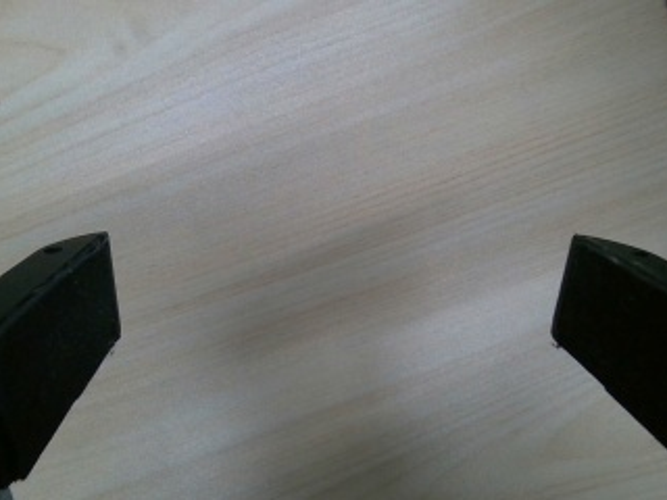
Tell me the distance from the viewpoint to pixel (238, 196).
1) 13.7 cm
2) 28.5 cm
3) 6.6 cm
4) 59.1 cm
1) 13.7 cm
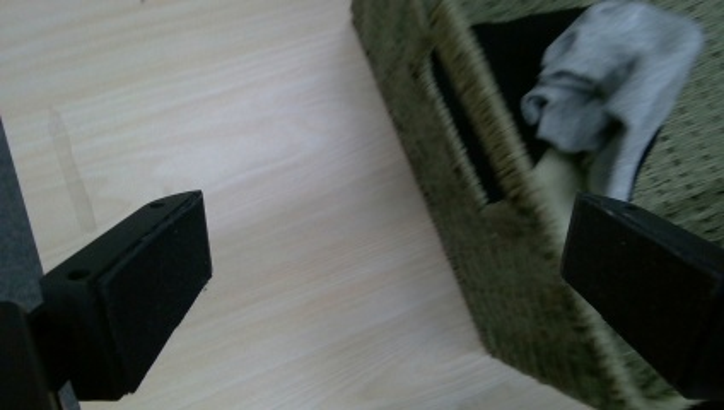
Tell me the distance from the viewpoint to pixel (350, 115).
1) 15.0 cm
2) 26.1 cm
2) 26.1 cm
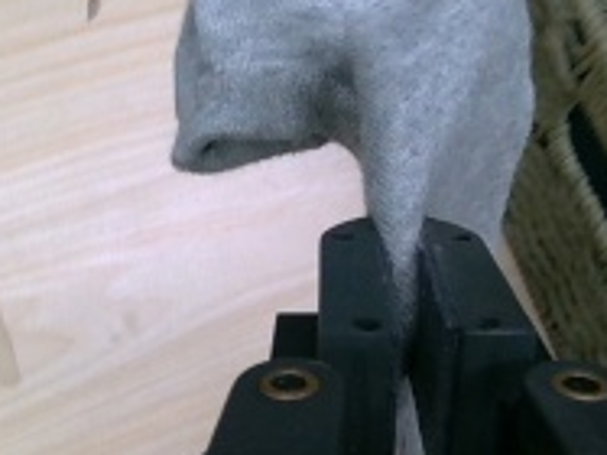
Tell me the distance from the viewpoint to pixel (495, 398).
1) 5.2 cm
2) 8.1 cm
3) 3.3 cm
2) 8.1 cm
